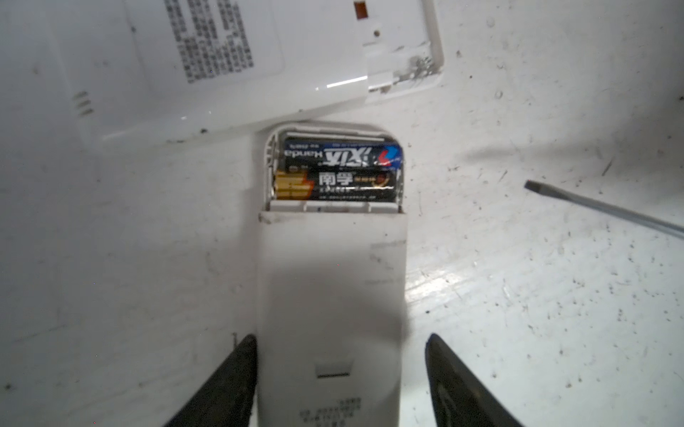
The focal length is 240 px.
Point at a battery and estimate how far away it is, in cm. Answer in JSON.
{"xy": [369, 184], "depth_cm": 8.7}
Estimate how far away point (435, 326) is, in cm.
10.7
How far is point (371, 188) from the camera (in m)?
0.087
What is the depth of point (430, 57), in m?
0.089
